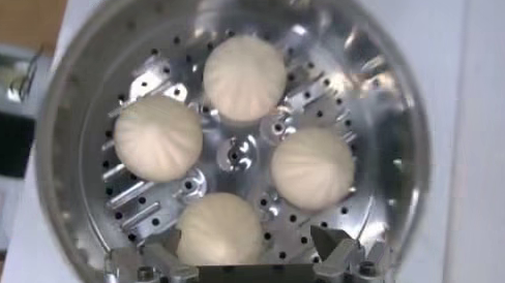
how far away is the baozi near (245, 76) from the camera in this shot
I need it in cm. About 28.7 centimeters
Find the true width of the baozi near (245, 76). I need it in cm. About 7.3 centimeters
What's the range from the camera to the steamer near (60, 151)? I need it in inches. About 10.5 inches
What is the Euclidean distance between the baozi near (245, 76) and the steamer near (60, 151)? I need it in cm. About 16.0 centimeters
